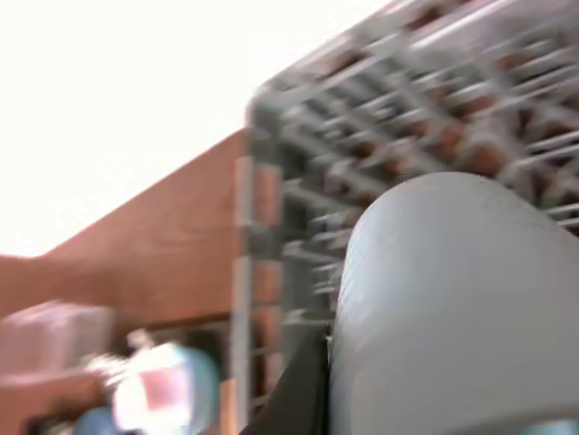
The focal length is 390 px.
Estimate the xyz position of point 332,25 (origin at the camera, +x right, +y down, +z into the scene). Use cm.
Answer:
(4.3, -18.8, 38.0)

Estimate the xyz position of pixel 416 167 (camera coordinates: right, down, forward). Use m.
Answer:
(0.112, -0.044, 0.334)

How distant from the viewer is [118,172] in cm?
68.3

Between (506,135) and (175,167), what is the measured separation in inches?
20.83

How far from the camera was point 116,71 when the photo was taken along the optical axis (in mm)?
441

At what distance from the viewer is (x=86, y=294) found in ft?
2.873

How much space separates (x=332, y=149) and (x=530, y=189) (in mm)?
196

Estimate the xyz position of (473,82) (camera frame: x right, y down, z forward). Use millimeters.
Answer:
(150, -110, 306)

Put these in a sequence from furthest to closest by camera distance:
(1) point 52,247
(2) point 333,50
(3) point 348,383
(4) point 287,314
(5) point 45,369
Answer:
1. (1) point 52,247
2. (5) point 45,369
3. (4) point 287,314
4. (2) point 333,50
5. (3) point 348,383

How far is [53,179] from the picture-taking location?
70.7 centimetres

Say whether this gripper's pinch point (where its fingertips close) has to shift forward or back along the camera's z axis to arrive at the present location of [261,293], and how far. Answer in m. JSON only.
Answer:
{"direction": "forward", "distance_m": 0.252}

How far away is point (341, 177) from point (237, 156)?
0.216 m

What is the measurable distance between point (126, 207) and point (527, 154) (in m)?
0.739

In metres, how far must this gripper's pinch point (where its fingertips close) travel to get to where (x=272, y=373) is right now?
0.262

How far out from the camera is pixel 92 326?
72.9 cm

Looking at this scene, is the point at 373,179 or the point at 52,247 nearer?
the point at 373,179

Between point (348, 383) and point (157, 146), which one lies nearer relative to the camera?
point (348, 383)

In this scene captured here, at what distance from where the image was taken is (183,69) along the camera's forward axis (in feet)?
1.445

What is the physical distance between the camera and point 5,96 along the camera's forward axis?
1.586ft

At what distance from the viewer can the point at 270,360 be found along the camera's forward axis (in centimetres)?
33.8

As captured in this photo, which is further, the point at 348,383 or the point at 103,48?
the point at 103,48

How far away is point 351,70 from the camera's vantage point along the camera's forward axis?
336mm

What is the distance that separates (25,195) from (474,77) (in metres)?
0.793

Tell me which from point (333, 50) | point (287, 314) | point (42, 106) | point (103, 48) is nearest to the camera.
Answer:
point (333, 50)

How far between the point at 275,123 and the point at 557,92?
0.249 meters

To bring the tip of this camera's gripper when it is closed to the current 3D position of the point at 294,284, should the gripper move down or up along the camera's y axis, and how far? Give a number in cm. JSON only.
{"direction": "down", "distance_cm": 2.9}

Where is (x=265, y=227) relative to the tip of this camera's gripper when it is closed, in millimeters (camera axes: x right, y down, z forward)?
(-29, -25, 272)
